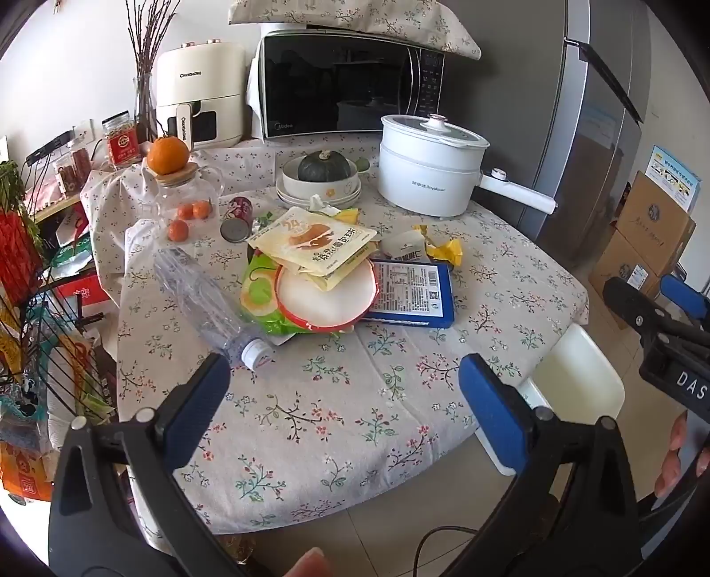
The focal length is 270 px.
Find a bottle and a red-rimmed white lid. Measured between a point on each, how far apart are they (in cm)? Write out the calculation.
Bottle: at (227, 331), depth ≈ 25.3 cm
Red-rimmed white lid: at (311, 309), depth ≈ 28.7 cm
Gap in the image plane ≈ 8.4 cm
Depth gap = 28.7 - 25.3 = 3.4 cm
Distance = sqrt(gap in the image plane^2 + depth gap^2) = sqrt(8.4^2 + 3.4^2) = 9.1 cm
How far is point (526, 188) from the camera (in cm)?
48.7
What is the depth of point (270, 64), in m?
0.41
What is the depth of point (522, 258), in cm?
45.9
